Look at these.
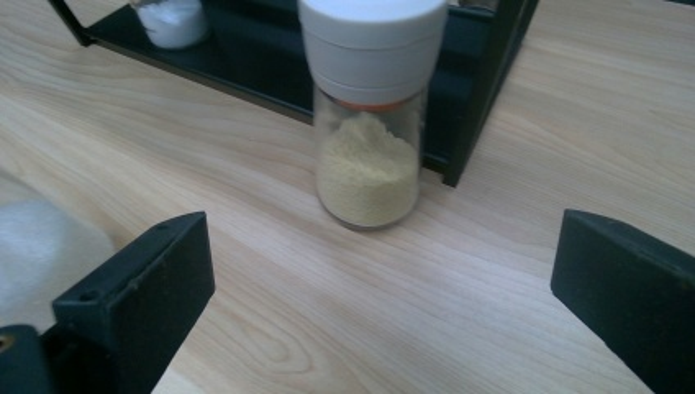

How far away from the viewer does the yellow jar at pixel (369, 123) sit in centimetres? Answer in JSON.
{"answer_cm": 15.7}
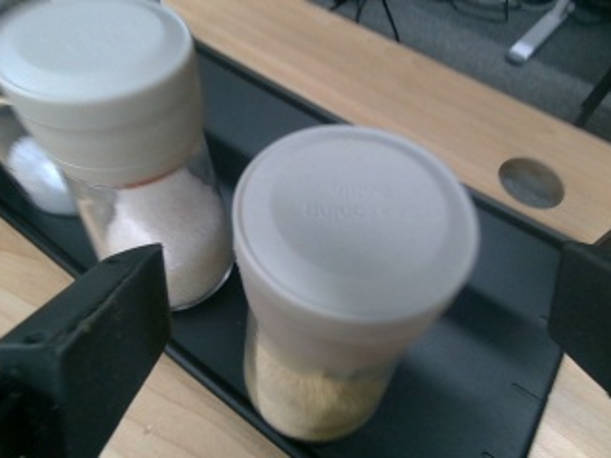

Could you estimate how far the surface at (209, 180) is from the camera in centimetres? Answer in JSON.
{"answer_cm": 17.2}
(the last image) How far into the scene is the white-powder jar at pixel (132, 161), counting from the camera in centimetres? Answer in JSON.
{"answer_cm": 12.6}
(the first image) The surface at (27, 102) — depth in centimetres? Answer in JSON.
{"answer_cm": 30.7}
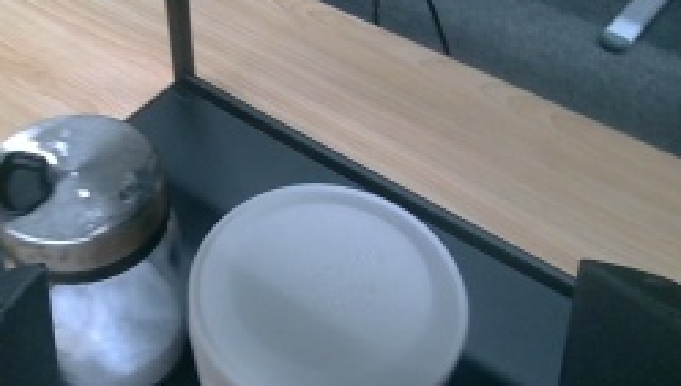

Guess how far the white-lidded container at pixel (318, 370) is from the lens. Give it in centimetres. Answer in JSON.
{"answer_cm": 10.5}
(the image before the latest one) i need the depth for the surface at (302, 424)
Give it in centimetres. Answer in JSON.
{"answer_cm": 16.5}
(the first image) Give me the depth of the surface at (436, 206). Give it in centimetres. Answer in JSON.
{"answer_cm": 23.6}
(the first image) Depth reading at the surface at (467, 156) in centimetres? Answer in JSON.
{"answer_cm": 22.1}
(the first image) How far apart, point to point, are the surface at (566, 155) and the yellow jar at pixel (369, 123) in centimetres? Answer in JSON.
{"answer_cm": 18.2}
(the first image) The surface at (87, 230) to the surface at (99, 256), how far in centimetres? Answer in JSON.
{"answer_cm": 2.5}
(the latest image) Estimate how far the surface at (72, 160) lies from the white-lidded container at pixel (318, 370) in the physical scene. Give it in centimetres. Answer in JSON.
{"answer_cm": 10.9}
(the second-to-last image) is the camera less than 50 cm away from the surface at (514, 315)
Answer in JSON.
{"answer": true}
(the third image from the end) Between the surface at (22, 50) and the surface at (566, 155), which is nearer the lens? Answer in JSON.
{"answer": "surface at (566, 155)"}
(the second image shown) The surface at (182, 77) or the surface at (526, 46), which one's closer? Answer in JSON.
{"answer": "surface at (182, 77)"}
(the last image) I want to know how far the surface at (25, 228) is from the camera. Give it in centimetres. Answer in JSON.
{"answer_cm": 15.5}
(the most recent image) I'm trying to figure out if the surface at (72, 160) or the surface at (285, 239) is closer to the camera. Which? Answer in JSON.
{"answer": "surface at (285, 239)"}
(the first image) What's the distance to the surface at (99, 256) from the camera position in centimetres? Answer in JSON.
{"answer_cm": 21.8}
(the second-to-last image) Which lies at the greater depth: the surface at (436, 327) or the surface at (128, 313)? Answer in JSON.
{"answer": "surface at (436, 327)"}
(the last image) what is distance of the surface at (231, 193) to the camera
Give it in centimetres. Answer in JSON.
{"answer_cm": 31.3}
